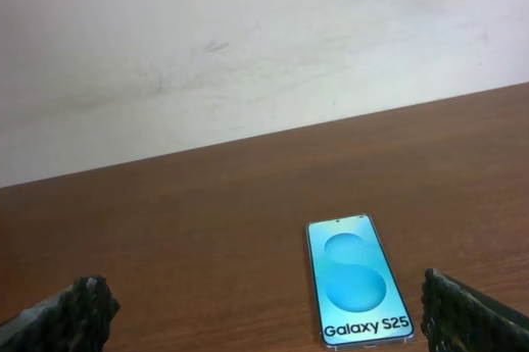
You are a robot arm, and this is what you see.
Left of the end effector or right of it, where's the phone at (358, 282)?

right

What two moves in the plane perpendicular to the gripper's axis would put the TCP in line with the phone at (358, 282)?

right by 7.8 cm / down by 14.0 cm

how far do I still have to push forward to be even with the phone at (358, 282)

14.9 cm

